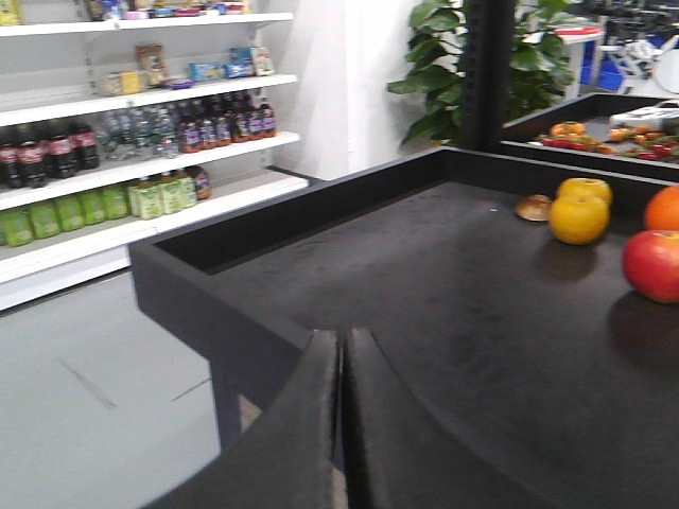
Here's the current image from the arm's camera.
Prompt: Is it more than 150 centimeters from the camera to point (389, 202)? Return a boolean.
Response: False

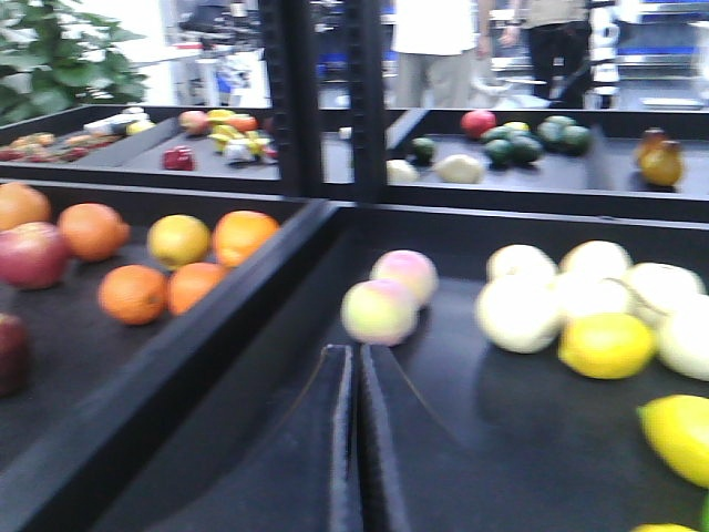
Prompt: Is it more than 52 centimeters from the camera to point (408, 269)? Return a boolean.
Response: True

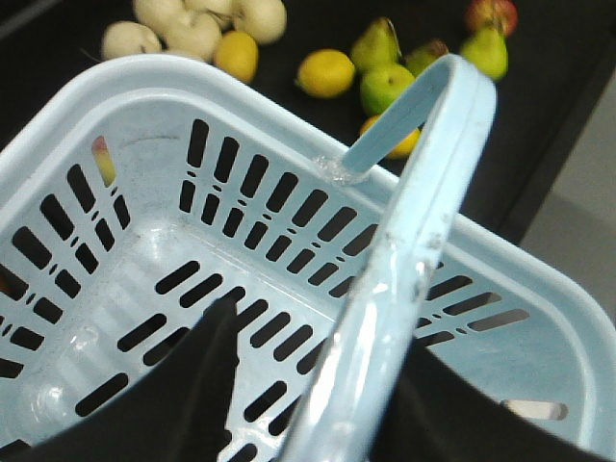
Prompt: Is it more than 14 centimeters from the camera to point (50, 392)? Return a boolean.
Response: True

